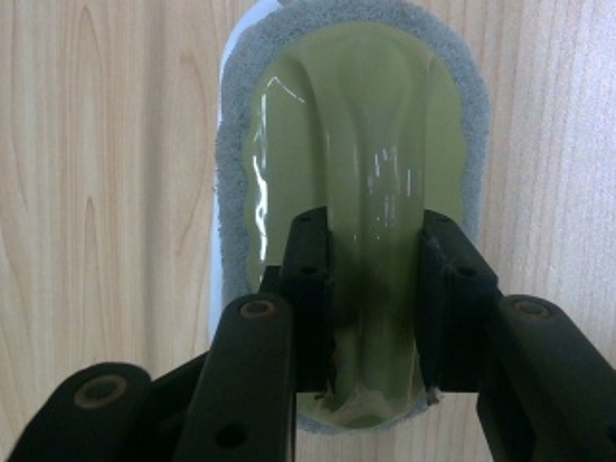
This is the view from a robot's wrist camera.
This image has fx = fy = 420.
**Question:** Which one is closer to the lens, the point at (497, 418) or the point at (601, 199), in this image?
**Answer:** The point at (497, 418) is the nearer one.

**Question:** Which is at a greater distance from the camera, the point at (141, 230) or the point at (599, 170)?
**Answer:** Probably the point at (141, 230).

**Question:** Checking: how far is the point at (445, 330) from my camera right now?
**Answer:** Close to 7.7 cm.

**Question:** Quick sanity check: the point at (87, 287) more than 50 cm out from the camera?
**Answer:** No

**Question:** What depth would a depth sensor at the camera report for the point at (101, 203)?
**Answer:** I'd say 23.2 cm.

**Question:** what's the real distance the point at (599, 170) to the point at (601, 199)
**Answer:** 1.1 cm or so.

